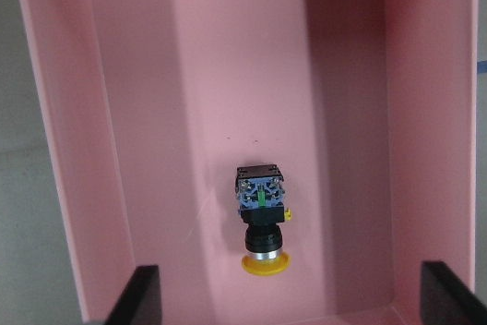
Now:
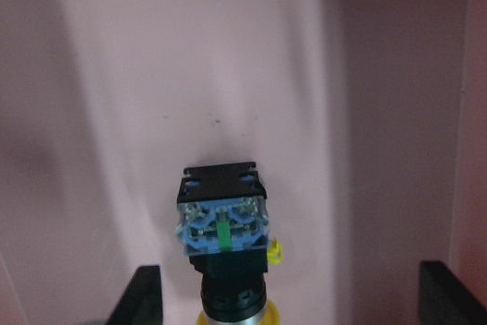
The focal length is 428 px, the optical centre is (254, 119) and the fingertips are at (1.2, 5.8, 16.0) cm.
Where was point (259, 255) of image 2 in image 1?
[280, 210]
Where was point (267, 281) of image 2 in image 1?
[282, 233]
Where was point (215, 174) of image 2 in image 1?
[255, 168]
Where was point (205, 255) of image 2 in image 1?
[250, 210]
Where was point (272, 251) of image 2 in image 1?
[286, 212]
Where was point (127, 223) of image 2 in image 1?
[203, 201]
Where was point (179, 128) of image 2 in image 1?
[236, 145]
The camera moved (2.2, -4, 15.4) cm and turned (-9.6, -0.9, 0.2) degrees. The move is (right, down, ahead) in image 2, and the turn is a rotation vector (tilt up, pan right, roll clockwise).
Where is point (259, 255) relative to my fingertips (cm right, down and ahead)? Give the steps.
In image 1: (280, 210)
Lens distortion: small
Without the rotation = (280, 210) rotated by (9.6, 0.9, -0.2) degrees = (286, 137)
Shift in y = 137 − 255 = -118 px
Pixels from centre = 137 − 119 = 18 px
Depth = (focal length × move down − pixels from centre × move ahead) / shift = (428 × (-4) − 18 × 15.4) / (-118) = (-1712 − 277.2) / (-118) = -1989.2 / (-118) = 16.9 cm
Right of the camera = (x − centre x) × depth / focal length = (259 − 254) × 16.9 / 428 = 0.2 cm
Down from the camera = (y − centre y) × depth / focal length = (255 − 119) × 16.9 / 428 = 5.4 cm
From the fingertips = (right, down, depth) − fingertips = (0.2, 5.4, 16.9) − (1.2, 5.8, 16.0) = (-1.0, -0.4, 0.9) cm
Between the fingers? maybe
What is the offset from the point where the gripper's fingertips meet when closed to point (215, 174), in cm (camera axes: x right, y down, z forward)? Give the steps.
In image 1: (255, 168)
Lens distortion: small
Without the rotation = (255, 168) rotated by (9.6, 0.9, -0.2) degrees = (262, 96)
Shift in y = 96 − 174 = -78 px
Pixels from centre = 96 − 119 = -23 px
Depth = (focal length × move down − pixels from centre × move ahead) / shift = (428 × (-4) − (-23) × 15.4) / (-78) = (-1712 − (-354.2)) / (-78) = -1357.8 / (-78) = 17.4 cm
Right of the camera = (x − centre x) × depth / focal length = (215 − 254) × 17.4 / 428 = -1.6 cm
Down from the camera = (y − centre y) × depth / focal length = (174 − 119) × 17.4 / 428 = 2.2 cm
From the fingertips = (right, down, depth) − fingertips = (-1.6, 2.2, 17.4) − (1.2, 5.8, 16.0) = (-2.8, -3.6, 1.4) cm
Between the fingers? no
